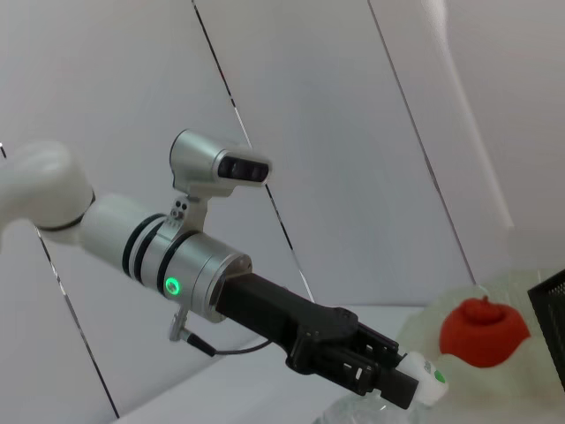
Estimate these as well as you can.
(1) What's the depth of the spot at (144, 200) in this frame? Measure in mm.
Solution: 937 mm.
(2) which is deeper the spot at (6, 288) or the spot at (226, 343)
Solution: The spot at (226, 343).
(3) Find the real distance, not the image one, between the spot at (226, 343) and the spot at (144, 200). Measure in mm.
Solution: 295 mm.
